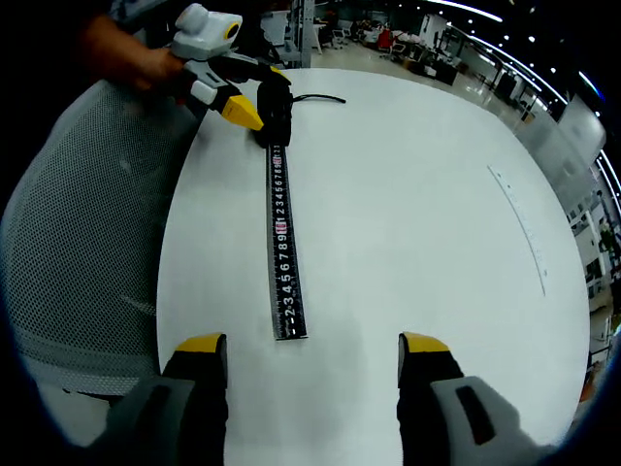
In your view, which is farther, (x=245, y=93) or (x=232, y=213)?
(x=245, y=93)

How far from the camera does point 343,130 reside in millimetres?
296

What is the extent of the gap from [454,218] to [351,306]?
0.19 m

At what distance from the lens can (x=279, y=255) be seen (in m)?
0.18

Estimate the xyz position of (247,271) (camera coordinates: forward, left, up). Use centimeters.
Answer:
(18.7, 6.3, -3.0)

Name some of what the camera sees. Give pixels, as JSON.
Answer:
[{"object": "grey mesh chair", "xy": [88, 244]}]

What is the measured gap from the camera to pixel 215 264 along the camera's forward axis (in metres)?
0.19

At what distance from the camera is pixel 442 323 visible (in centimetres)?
17.1

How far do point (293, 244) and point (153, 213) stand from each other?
0.655 feet

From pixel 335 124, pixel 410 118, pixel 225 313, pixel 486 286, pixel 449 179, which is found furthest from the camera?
pixel 410 118

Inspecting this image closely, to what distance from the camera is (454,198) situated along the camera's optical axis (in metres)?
0.25

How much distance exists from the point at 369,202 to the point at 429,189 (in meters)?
0.10

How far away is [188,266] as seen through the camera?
184mm

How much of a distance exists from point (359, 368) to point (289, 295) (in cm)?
9.1

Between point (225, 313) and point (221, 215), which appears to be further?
point (221, 215)

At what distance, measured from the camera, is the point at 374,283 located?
18.9 cm

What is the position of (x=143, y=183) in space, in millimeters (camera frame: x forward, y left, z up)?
(195, 228, 76)

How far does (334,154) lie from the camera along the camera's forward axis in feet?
0.87
